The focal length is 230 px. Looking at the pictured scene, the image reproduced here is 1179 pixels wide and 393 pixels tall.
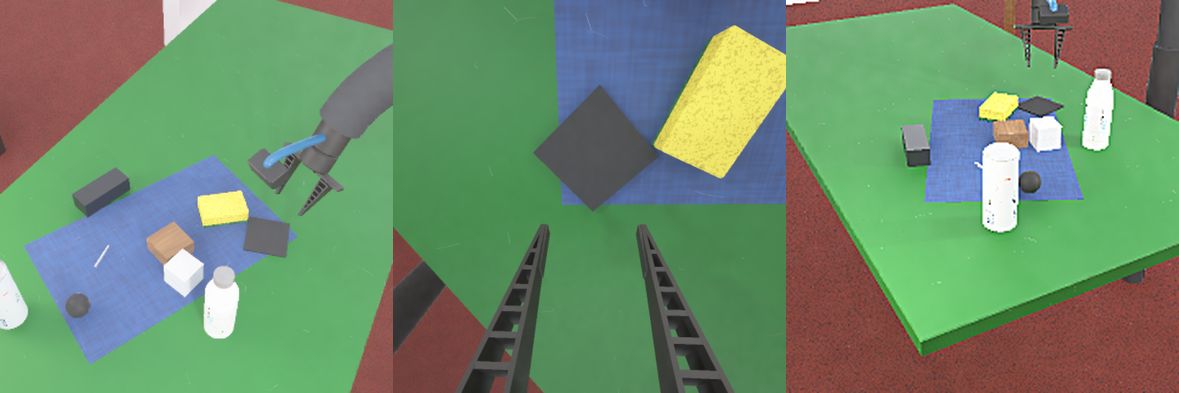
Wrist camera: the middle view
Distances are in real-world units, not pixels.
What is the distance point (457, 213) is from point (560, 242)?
10.9 cm

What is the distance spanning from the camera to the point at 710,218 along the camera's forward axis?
0.23m

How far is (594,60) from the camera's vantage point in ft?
0.58

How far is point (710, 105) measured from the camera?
0.542ft

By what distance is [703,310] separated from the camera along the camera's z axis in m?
0.28

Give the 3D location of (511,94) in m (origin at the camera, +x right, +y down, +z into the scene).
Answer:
(-0.065, -0.085, 0.185)

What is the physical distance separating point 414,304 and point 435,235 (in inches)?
14.12

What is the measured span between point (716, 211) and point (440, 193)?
0.27 meters

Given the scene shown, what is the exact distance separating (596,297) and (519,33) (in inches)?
10.63

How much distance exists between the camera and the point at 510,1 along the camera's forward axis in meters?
0.16

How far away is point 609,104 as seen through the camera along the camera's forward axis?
0.19m

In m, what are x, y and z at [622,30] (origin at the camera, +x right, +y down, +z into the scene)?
(0.024, -0.126, 0.172)

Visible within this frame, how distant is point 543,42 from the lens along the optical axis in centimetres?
17.2

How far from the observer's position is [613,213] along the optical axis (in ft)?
0.75

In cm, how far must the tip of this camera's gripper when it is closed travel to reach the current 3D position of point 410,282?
55.8

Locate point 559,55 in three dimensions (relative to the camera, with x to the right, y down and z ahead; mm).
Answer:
(-24, -111, 176)

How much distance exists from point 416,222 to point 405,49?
0.16 meters

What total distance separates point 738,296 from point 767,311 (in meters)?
0.05

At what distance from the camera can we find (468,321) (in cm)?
135.5
